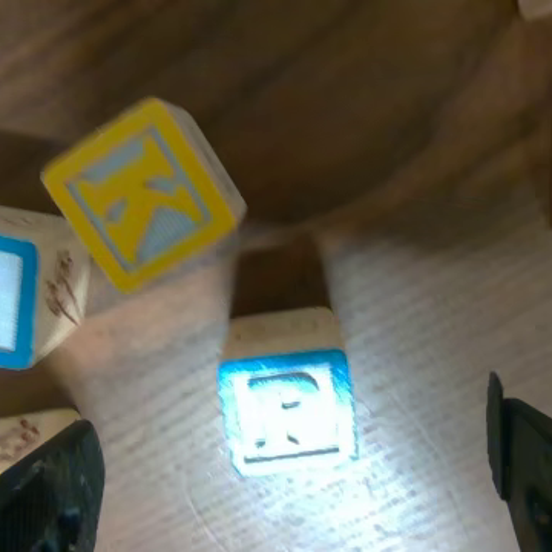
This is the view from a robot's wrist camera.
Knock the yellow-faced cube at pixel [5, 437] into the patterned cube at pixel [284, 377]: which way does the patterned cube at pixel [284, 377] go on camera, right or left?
Right.
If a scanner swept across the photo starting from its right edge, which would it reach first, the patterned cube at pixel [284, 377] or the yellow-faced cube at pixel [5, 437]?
The patterned cube.
